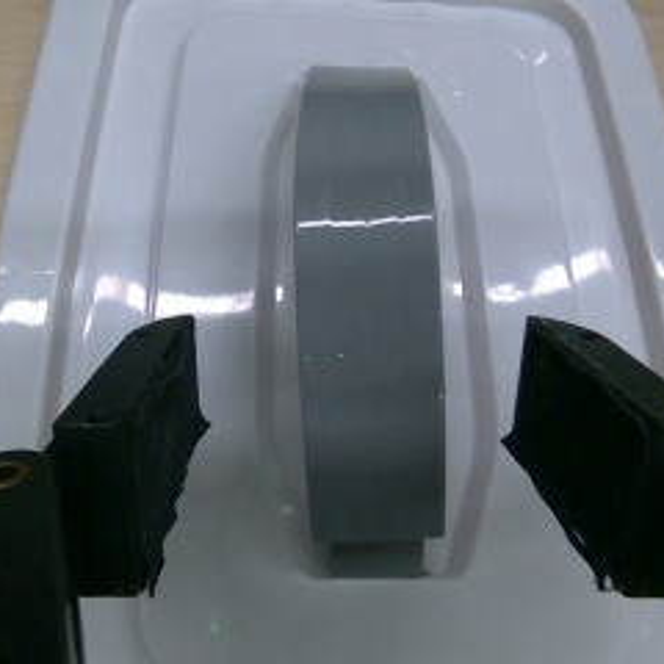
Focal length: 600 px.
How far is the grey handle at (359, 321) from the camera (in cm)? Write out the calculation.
Physical size: about 2.5 cm
Edge pixels: (296, 325), (442, 318)
Size in pixels = sqrt((442 - 296)^2 + (325 - 318)^2) = 146 px
Distance = focal length * physical size / size in pixels = 600 * 2.5 / 146 = 10.3 cm
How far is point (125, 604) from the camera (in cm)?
11.7
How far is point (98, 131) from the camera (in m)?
0.154
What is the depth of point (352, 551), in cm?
12.0
